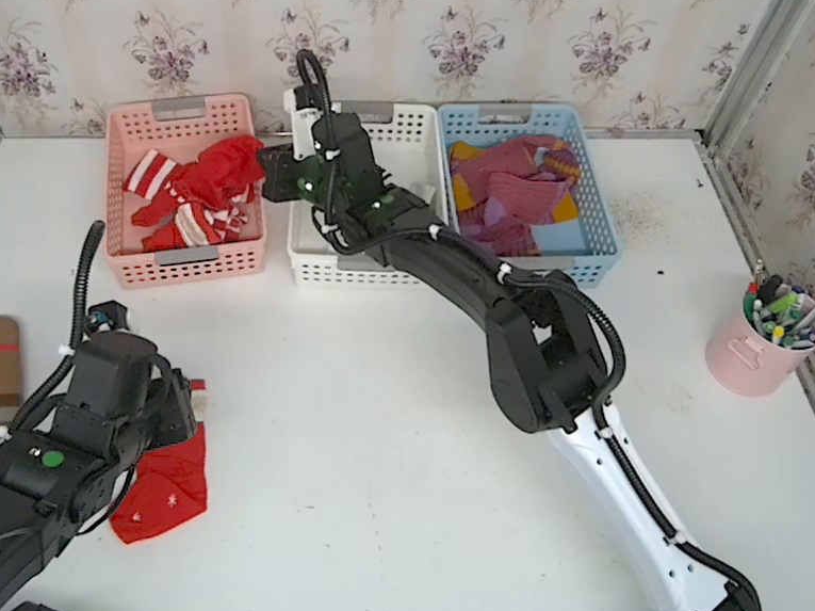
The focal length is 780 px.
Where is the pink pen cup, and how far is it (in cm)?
(754, 349), 88.0 cm
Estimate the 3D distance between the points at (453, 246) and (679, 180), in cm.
57.6
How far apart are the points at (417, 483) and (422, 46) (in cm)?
61.7
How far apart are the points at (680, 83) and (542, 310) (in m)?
0.643
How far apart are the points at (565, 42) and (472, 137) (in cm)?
19.2
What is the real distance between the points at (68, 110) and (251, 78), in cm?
29.3
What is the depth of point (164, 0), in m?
1.079
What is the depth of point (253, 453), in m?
0.897
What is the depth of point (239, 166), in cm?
105.2
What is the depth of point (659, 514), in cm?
67.4
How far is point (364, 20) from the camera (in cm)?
112.0
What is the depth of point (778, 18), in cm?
107.5
